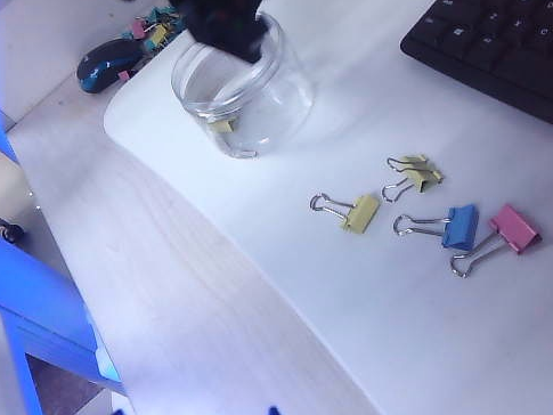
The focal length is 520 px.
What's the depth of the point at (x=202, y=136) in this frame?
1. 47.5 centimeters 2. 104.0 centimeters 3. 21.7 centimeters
1
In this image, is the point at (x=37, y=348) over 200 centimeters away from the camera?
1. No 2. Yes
1
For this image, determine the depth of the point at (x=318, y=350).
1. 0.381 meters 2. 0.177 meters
1
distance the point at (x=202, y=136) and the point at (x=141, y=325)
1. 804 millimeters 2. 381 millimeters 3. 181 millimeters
3
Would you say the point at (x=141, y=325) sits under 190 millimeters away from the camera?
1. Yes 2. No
2
